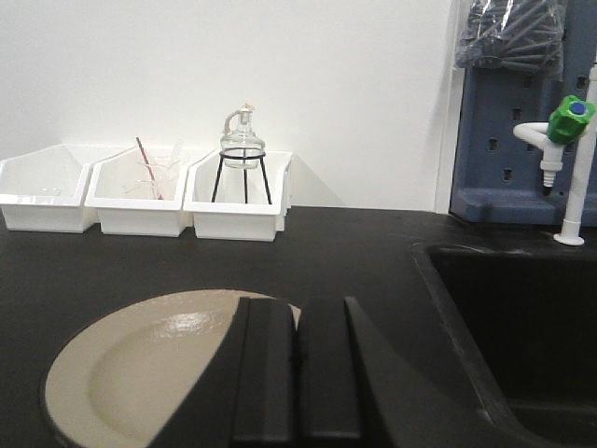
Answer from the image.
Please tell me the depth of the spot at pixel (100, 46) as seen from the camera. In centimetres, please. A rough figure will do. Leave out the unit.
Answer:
89
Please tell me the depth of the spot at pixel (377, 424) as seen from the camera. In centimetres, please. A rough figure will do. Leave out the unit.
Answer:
7
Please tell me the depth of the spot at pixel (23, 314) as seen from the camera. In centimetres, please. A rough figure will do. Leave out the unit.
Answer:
52
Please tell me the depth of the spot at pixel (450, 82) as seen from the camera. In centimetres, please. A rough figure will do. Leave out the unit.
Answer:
86
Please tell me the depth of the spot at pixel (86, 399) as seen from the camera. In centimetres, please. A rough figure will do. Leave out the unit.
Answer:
33
